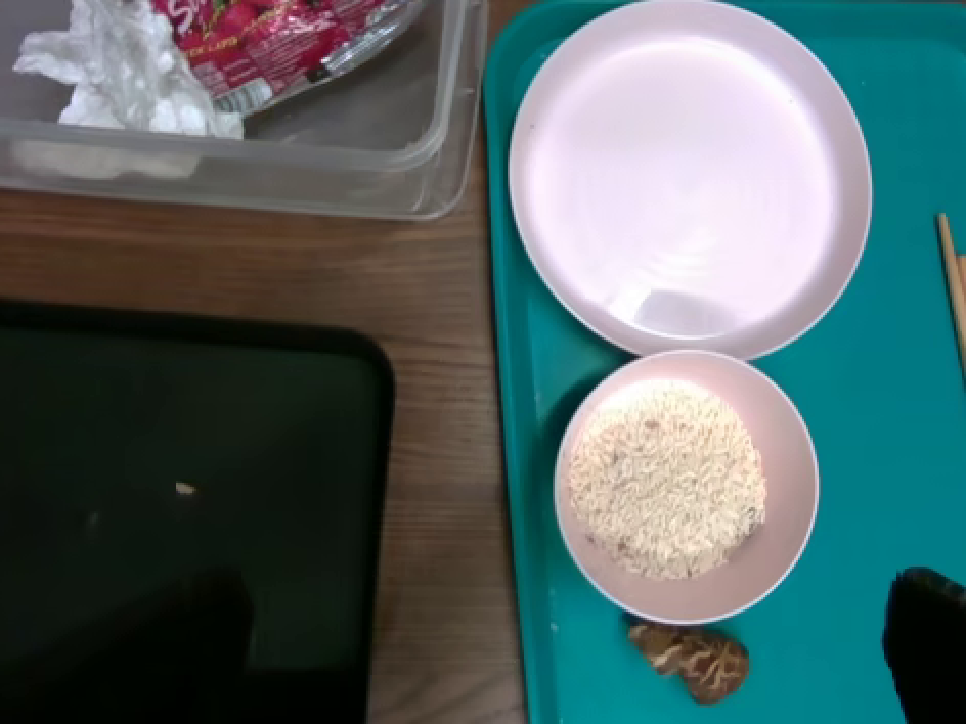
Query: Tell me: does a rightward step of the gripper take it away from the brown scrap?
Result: nope
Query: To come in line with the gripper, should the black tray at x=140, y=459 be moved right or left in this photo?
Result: right
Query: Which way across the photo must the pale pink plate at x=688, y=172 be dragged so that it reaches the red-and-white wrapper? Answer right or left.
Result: left
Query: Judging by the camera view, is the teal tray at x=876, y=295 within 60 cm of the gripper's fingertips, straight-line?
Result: yep
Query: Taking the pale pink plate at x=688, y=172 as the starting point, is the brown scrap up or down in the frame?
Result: down
